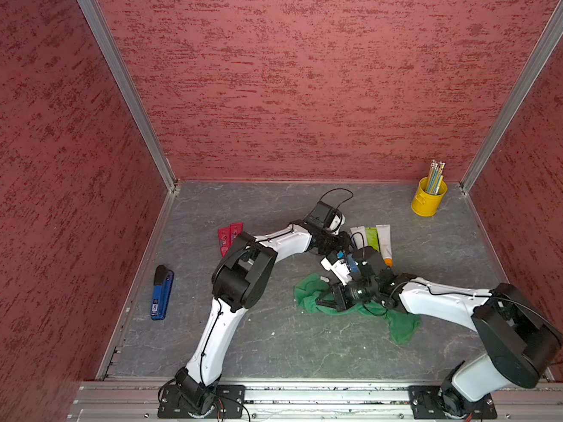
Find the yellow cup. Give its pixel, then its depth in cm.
(424, 204), 108.1 cm
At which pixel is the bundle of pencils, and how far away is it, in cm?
(437, 168), 105.4 cm
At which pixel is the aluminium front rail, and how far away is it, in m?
(538, 402), 0.771 m
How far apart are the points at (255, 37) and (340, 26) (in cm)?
23.0
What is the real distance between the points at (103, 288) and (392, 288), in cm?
77.4
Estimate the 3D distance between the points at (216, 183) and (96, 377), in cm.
72.0
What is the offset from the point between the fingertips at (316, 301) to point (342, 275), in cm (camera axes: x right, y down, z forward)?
6.7, -7.9, -4.0
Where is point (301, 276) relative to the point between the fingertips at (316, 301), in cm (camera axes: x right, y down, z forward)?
-4.1, -3.8, 13.7
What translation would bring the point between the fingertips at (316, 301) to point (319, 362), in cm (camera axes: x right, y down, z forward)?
0.8, 15.5, -2.5
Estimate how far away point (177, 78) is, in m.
0.933
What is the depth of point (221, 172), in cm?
123.2
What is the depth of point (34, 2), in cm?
64.0
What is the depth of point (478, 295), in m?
0.516
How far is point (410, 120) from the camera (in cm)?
104.3
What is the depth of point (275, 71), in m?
0.912
